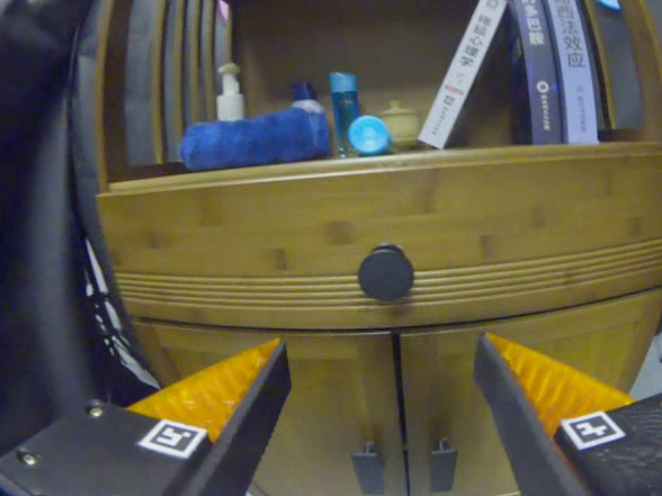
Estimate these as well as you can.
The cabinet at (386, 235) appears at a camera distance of 0.276 m.
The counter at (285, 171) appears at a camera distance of 0.284 m.
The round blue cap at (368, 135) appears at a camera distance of 0.281 m.
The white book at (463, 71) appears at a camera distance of 0.389 m.
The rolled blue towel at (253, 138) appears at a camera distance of 0.385 m.
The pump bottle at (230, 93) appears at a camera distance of 0.538 m.
